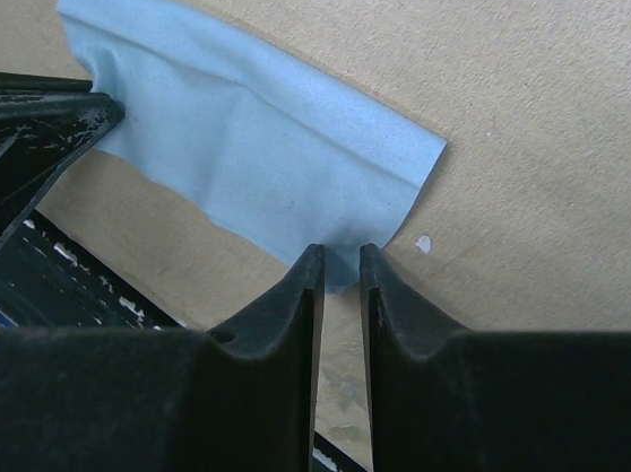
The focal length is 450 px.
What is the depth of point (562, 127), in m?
0.123
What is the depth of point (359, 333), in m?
0.164
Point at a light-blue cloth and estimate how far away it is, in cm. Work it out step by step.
Pixel: (288, 156)
Opposite edges: (65, 32), (401, 222)
Span in pixels = √((401 − 65)² + (222 − 32)²) = 386 px
True span ≈ 13.9 cm
Depth = focal length × true span / span in pixels = 450 × 13.9 / 386 = 16.2 cm
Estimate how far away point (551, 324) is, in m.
0.140
